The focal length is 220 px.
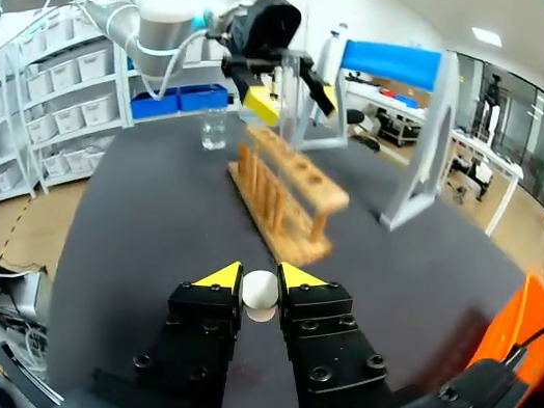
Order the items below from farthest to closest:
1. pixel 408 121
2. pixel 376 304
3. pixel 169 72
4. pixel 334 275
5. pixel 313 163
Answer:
pixel 408 121 → pixel 313 163 → pixel 169 72 → pixel 334 275 → pixel 376 304

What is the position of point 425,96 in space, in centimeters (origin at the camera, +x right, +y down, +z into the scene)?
(229.9, -152.0, 235.6)

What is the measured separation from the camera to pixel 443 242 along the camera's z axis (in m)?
0.272

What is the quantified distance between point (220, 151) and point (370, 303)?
1.384ft

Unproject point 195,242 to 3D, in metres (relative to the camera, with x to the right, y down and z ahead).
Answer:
(-0.095, 0.050, 0.262)

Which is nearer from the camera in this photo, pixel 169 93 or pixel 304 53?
pixel 304 53

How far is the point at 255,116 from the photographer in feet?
2.010

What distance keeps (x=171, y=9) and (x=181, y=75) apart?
210.3cm

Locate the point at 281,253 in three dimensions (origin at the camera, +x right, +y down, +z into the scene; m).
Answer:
(0.011, 0.056, 0.242)

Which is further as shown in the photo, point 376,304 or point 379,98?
point 379,98

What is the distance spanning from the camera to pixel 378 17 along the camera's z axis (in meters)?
2.198

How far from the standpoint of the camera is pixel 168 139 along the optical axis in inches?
20.73

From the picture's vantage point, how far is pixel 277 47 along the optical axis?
0.237 metres

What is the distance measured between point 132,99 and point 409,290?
6.923 feet

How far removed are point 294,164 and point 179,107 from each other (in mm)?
1735

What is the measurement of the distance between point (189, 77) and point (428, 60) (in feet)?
7.619

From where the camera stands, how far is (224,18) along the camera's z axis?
23.0 cm

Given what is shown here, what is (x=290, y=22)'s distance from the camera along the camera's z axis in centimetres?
20.1

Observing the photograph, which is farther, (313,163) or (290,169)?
(313,163)

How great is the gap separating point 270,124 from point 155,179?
0.886 ft

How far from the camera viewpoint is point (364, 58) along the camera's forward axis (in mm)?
307

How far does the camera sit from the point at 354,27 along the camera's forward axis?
2.216 meters

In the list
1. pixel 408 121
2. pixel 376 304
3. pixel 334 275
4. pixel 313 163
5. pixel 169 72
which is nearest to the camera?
pixel 376 304
